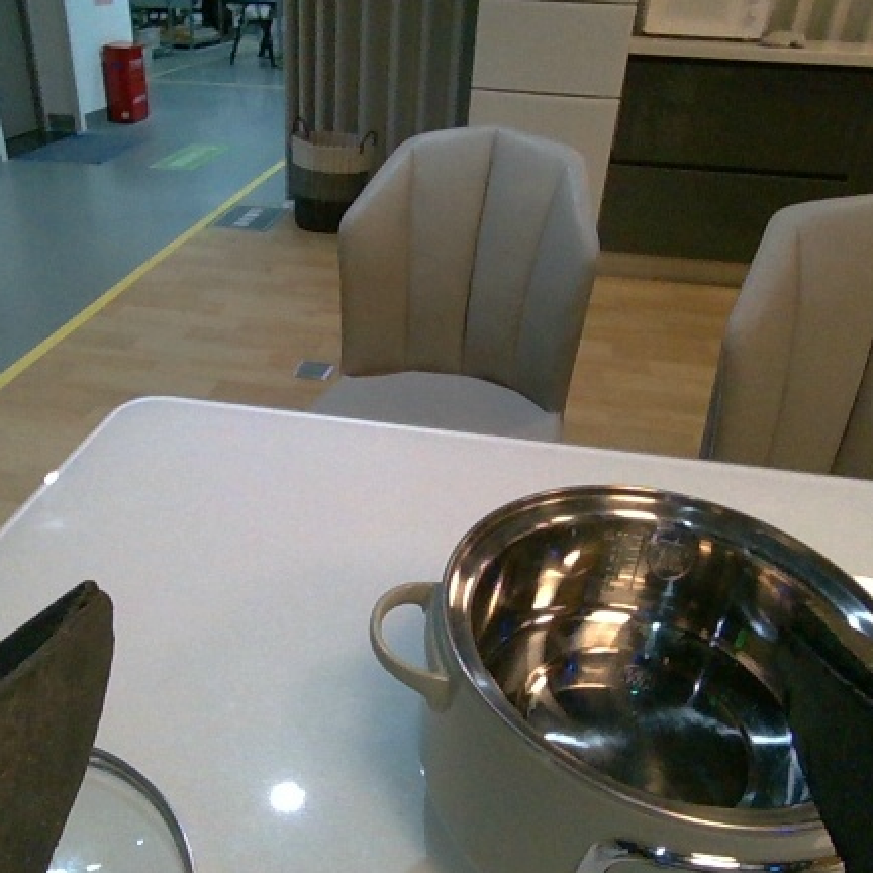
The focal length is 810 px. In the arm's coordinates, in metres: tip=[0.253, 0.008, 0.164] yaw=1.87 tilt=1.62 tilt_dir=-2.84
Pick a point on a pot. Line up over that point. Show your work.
Pot: at (534, 821)
Where the gripper would land: below the picture
Gap right in the picture ≈ 0.070 m
Gap up in the picture ≈ 0.155 m
Picture right, in the arm's axes = (cos(yaw), sin(yaw)) = (cos(1.87), sin(1.87)) = (-0.295, 0.956)
Picture up, in the arm's axes = (-sin(yaw), cos(yaw)) = (-0.956, -0.295)
Move = gap right × picture right + gap up × picture up = 0.070 × (-0.295, 0.956) + 0.155 × (-0.956, -0.295) = (-0.169, 0.021) m
Target = tip + move = (0.253, 0.008) + (-0.169, 0.021) = (0.084, 0.029) m
Distance to move = √((-0.169)² + 0.021²) = 0.170 m
Lined up already (within 0.02 m)? 0.170 ≥ 0.02, so no
